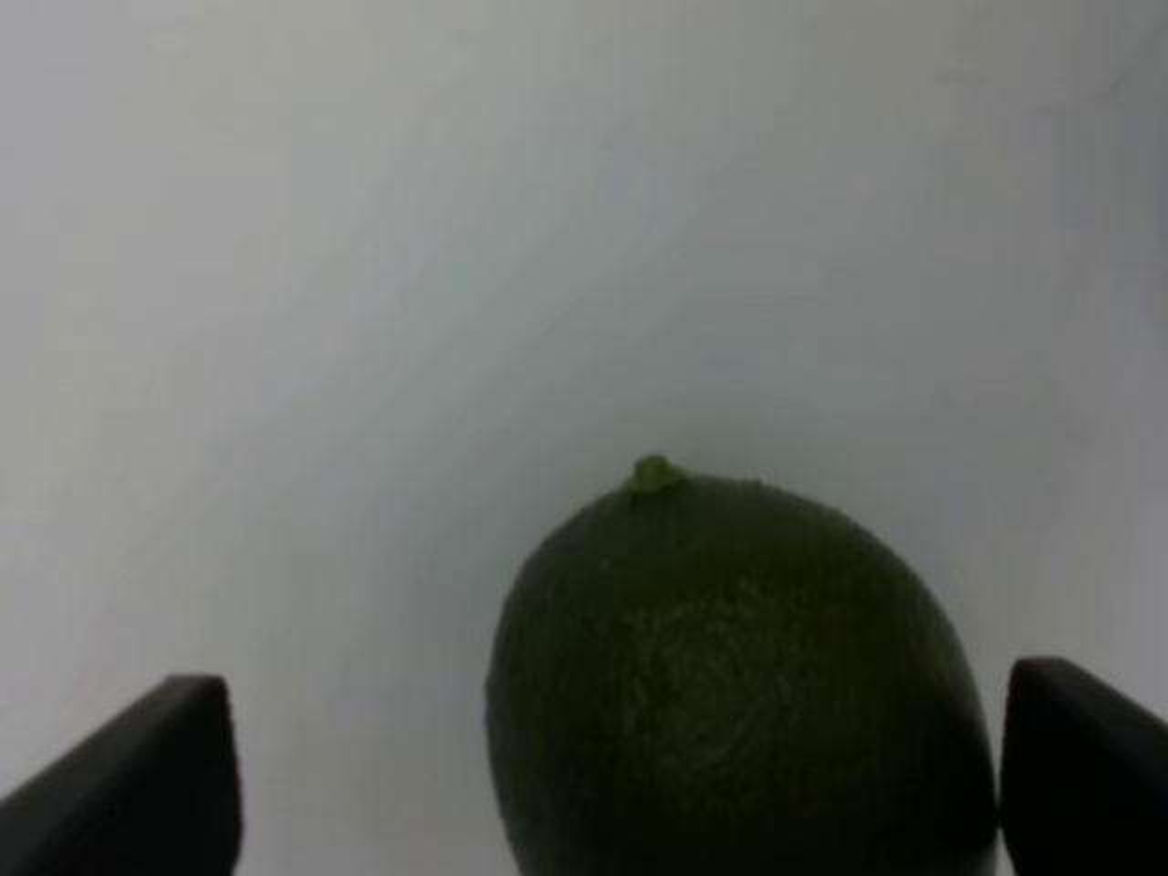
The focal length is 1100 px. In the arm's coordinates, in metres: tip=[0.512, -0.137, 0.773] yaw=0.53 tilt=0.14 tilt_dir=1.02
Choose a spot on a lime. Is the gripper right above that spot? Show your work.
Lime: pixel (732, 677)
Going straight down, the gripper lands at: (627, 728)
Offset right in the picture ≈ 0.007 m
Offset up in the picture ≈ 0.014 m
Picture right, in the arm's axes = (cos(yaw), sin(yaw)) = (cos(0.53), sin(0.53)) = (0.863, 0.506)
Picture up, in the arm's axes = (-sin(yaw), cos(yaw)) = (-0.506, 0.863)
Move = offset right · picture right + offset up · picture up = 0.007 · (0.863, 0.506) + 0.014 · (-0.506, 0.863) = (-0.001, 0.016) m
Target = tip + move = (0.512, -0.137) + (-0.001, 0.016) = (0.511, -0.121) m
Length of the move = √((-0.001)² + 0.016²) = 0.016 m
Lined up (within 0.02 m)? 0.016 < 0.02, so yes
